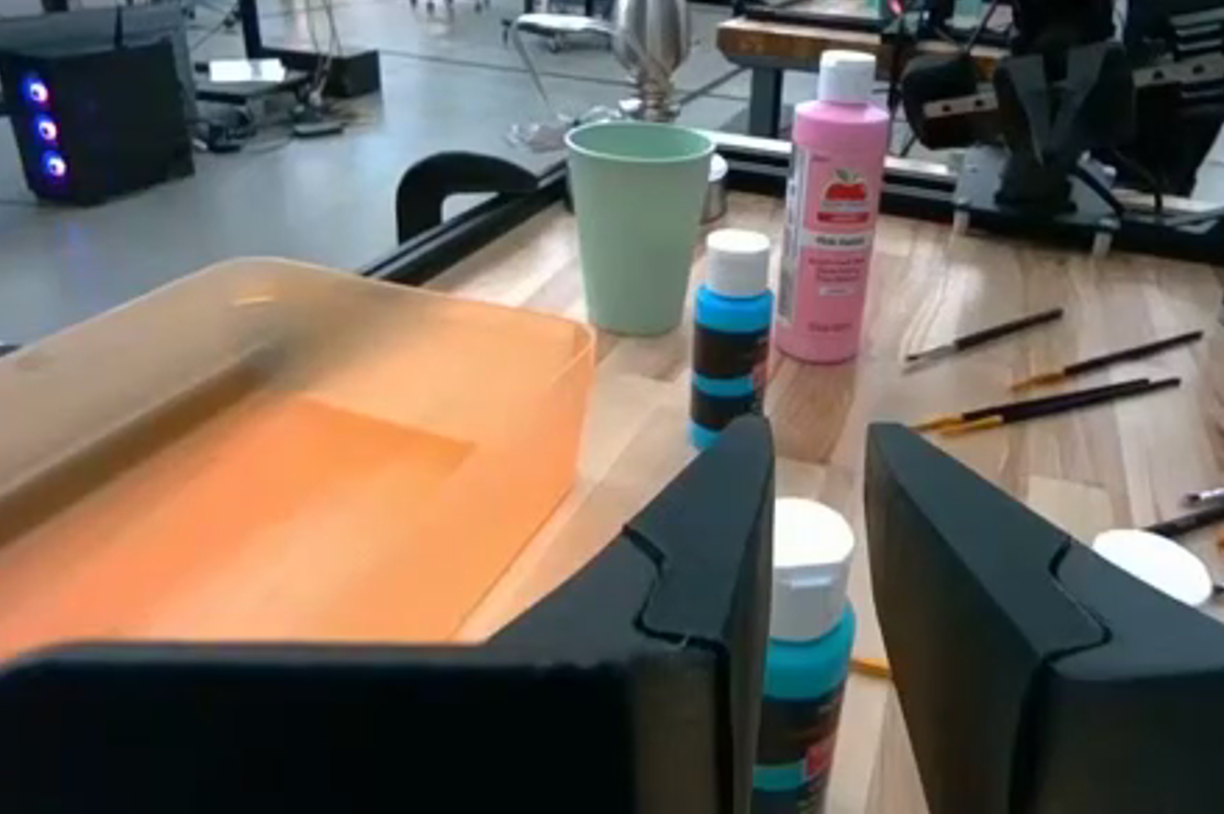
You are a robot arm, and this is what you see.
Query: check: width of the pale green cup seen at <639, 163> < 10 cm?
Result: Yes
Query: Would a 2.5 cm slot accommodate the taller pink bottle seen at <837, 121> widthwise?
Result: No
Query: I need the actual distance from the pale green cup seen at <639, 163> to the white cap seen at <815, 536>, not the on-screen one. (Unit: centimeters) Roughly is fine.
Result: 30 cm
Query: How far does the pale green cup seen at <639, 163> extend at its longest, in centimeters? Roughly is fine.
Result: 12 cm
Query: Camera-to-pale green cup seen at <639, 163> range, in centimeters? Roughly is fine.
Result: 46 cm
Query: Let me know the length of the taller pink bottle seen at <837, 121>. (Unit: centimeters) Roughly is fine.
Result: 16 cm
Query: Can you estimate how far the taller pink bottle seen at <837, 121> is from the small blue paint bottle seen at <734, 302>, in centimeters? Roughly is fine.
Result: 12 cm
